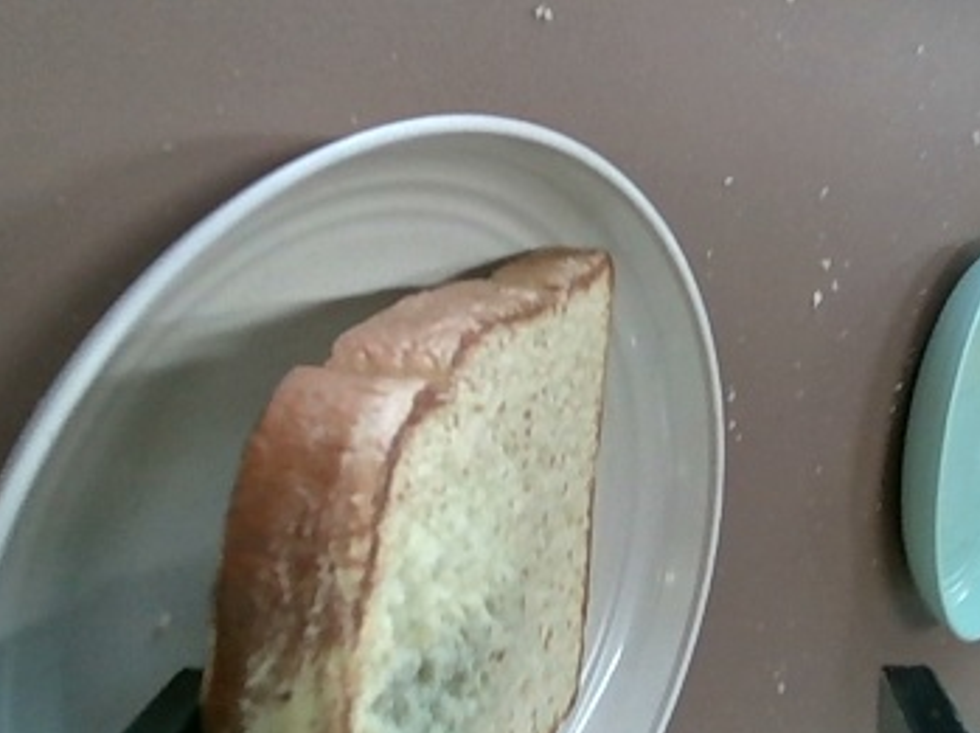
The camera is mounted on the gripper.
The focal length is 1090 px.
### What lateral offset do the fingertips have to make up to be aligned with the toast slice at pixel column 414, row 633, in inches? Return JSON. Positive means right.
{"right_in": -0.8}

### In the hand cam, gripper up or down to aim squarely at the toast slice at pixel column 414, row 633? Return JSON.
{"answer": "up"}

